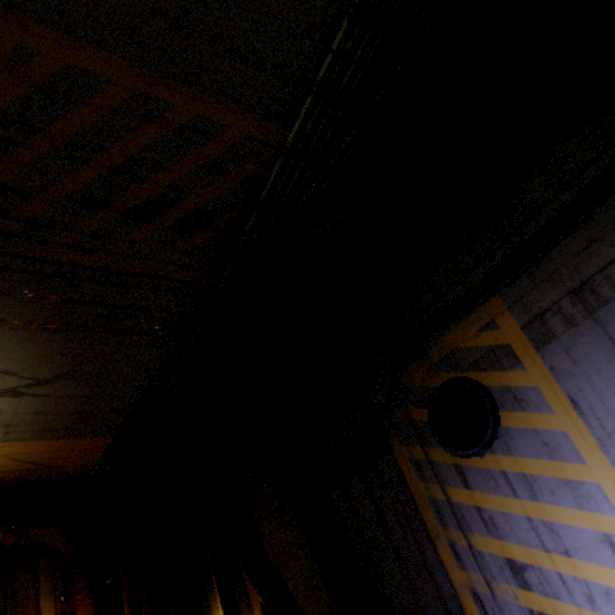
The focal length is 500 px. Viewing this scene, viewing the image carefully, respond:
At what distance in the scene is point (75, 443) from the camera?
7.83 meters

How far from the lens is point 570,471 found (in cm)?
426

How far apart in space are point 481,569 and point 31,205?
17.6 feet

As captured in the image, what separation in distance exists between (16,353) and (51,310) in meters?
0.85

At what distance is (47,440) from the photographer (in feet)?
24.5

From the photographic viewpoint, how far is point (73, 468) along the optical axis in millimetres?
8520

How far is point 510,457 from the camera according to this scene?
4693 millimetres

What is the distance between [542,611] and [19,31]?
605cm

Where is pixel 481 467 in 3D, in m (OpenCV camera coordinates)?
(1.77, 1.64, 4.91)

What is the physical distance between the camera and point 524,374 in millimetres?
4696

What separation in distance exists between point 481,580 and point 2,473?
7.26m

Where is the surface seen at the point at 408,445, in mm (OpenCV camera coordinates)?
(1174, 1622, 5635)

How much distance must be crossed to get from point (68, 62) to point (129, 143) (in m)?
0.72

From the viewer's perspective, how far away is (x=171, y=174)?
4.49 m

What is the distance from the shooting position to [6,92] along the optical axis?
3532 millimetres

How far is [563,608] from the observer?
4149 millimetres

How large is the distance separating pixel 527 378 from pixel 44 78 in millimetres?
4650

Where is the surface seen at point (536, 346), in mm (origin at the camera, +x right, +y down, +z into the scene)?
(2175, 387, 4643)
